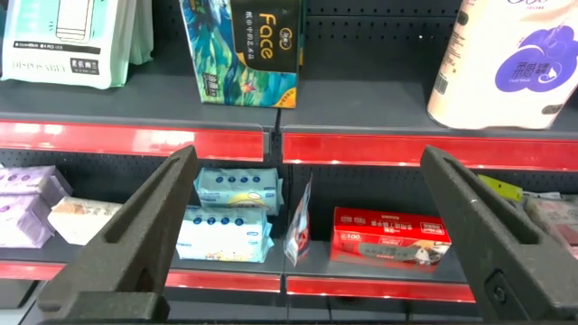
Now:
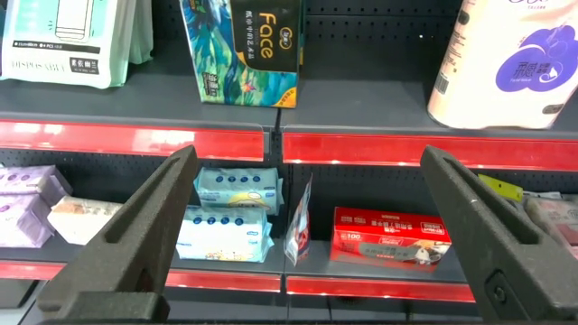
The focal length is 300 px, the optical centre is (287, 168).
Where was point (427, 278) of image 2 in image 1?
[427, 278]
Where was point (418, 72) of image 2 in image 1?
[418, 73]
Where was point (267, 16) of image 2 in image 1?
[267, 17]
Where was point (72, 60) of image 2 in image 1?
[73, 60]
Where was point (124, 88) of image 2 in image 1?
[124, 89]
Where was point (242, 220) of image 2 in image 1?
[242, 221]
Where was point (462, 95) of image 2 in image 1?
[462, 95]
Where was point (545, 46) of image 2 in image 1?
[543, 46]
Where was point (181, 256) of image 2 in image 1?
[181, 257]
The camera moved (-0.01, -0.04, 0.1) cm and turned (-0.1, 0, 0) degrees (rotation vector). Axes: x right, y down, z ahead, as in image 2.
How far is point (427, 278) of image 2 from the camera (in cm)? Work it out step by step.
In image 1: (427, 278)
Lens distortion: small
Corrected for the turn = (427, 278) rotated by (0.1, 0, 0) degrees = (427, 277)
Parallax in y = 277 - 278 = -1 px, too small to triangulate
Depth ~ 66.5 cm
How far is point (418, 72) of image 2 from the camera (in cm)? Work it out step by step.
In image 1: (418, 73)
Lens distortion: small
Corrected for the turn = (418, 73) rotated by (0.1, 0, 0) degrees = (418, 72)
Parallax in x = 418 - 418 = 0 px, too small to triangulate
Depth ~ 50.8 cm
